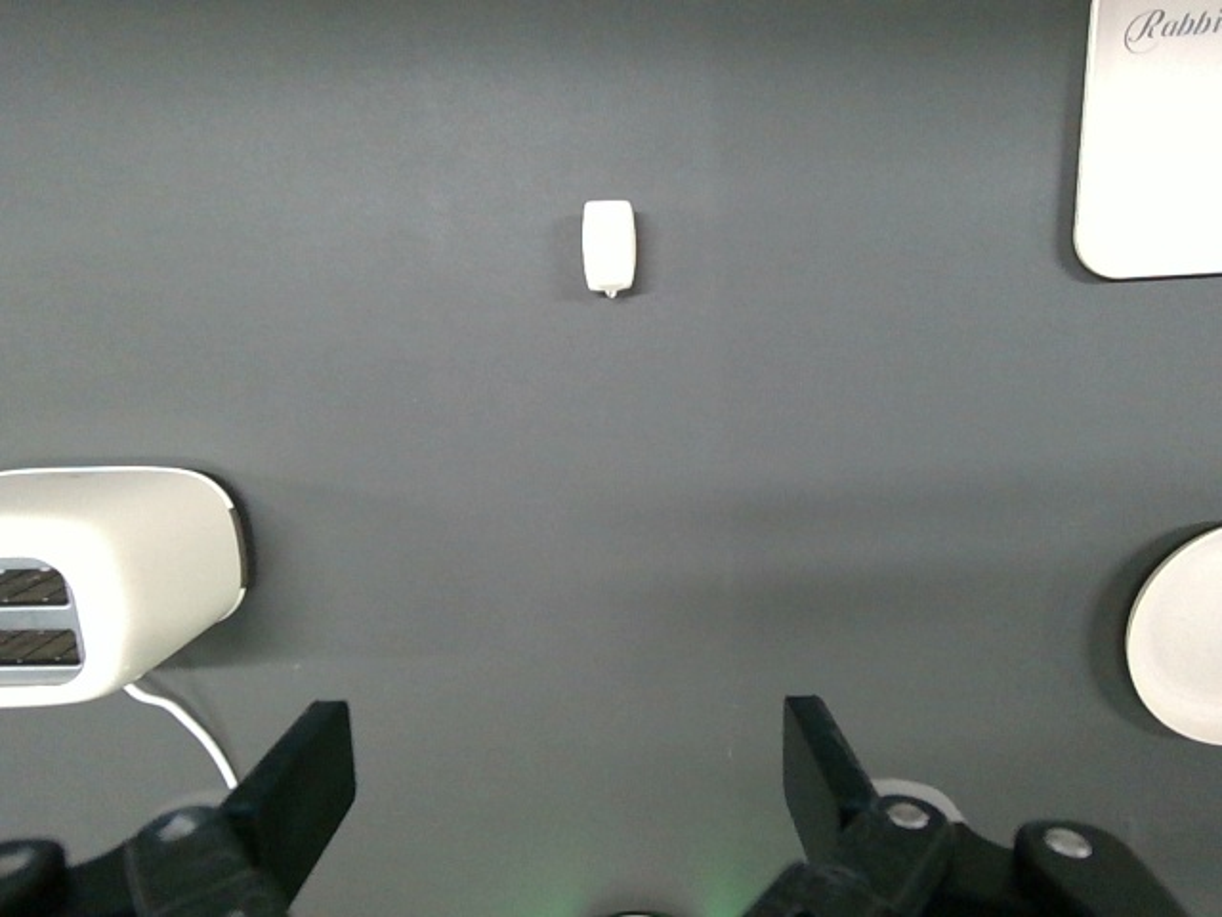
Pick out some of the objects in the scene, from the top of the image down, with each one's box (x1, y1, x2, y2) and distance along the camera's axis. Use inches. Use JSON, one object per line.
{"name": "small white plastic device", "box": [1073, 0, 1222, 279], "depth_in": 21.6}
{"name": "small white plastic device", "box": [582, 201, 636, 298], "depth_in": 20.9}
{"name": "small white plastic device", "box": [0, 466, 246, 709], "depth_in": 18.3}
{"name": "small white plastic device", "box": [1127, 529, 1222, 745], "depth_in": 23.8}

